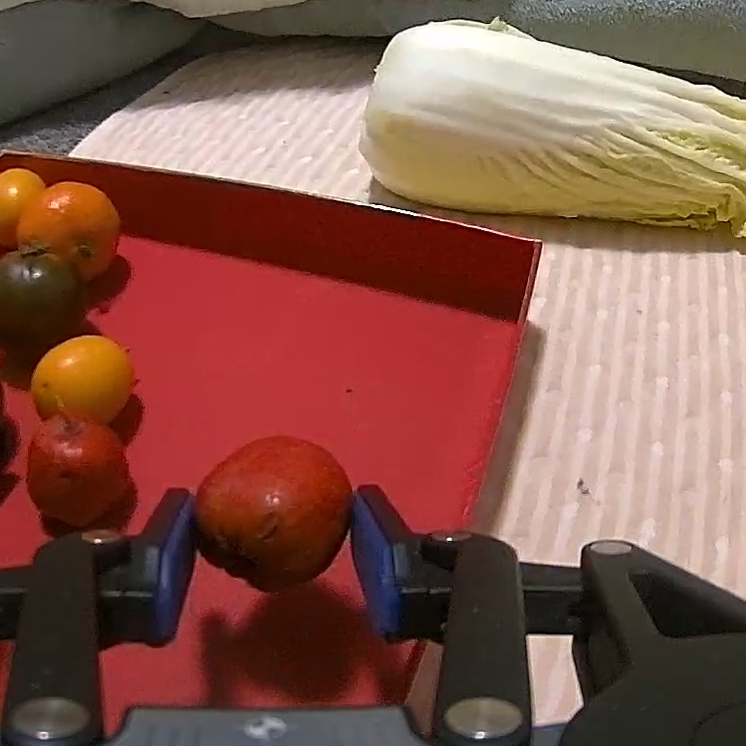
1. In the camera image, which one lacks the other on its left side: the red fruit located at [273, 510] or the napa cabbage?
the red fruit
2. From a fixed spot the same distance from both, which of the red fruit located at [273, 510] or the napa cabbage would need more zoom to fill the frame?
the red fruit
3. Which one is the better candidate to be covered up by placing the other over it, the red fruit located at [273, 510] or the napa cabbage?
the red fruit
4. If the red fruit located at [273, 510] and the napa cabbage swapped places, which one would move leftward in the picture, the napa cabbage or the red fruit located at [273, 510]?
the napa cabbage
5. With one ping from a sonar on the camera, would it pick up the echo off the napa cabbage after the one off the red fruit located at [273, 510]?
yes
